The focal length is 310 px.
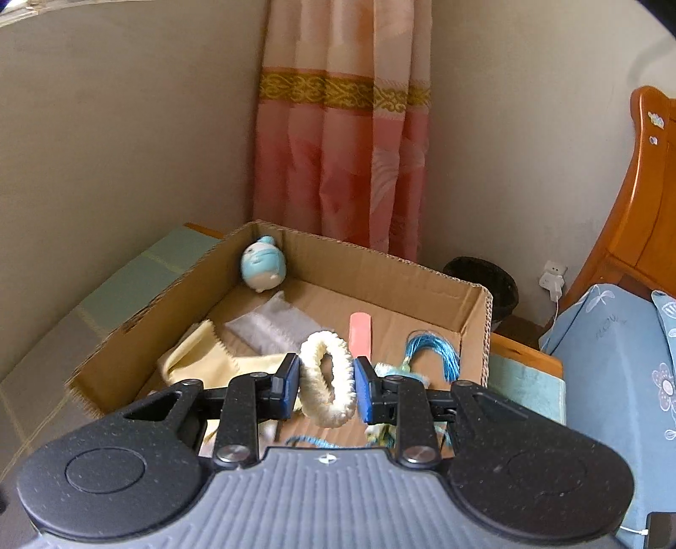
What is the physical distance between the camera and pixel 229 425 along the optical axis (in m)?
0.068

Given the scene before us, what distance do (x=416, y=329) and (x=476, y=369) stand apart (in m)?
0.101

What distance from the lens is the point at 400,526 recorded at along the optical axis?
38mm

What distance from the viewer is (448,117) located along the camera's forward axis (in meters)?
0.765

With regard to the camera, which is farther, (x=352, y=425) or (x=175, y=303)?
(x=175, y=303)

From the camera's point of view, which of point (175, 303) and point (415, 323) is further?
point (415, 323)

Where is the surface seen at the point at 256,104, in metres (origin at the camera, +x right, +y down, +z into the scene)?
(-0.148, -0.379, 0.549)

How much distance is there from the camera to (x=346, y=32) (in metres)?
0.411

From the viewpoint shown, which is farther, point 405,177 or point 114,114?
point 405,177

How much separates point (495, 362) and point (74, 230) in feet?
1.692

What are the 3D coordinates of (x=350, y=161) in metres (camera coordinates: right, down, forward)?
(0.041, -0.245, 0.566)

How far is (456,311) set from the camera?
0.966 feet

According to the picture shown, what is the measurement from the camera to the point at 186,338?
0.266 m

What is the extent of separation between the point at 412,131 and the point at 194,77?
0.454 m

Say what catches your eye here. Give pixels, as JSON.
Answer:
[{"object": "cream scrunchie", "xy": [328, 378]}, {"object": "cardboard box", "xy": [473, 321]}]

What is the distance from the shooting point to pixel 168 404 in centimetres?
7.8

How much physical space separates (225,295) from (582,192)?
1.012m

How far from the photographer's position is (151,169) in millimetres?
383
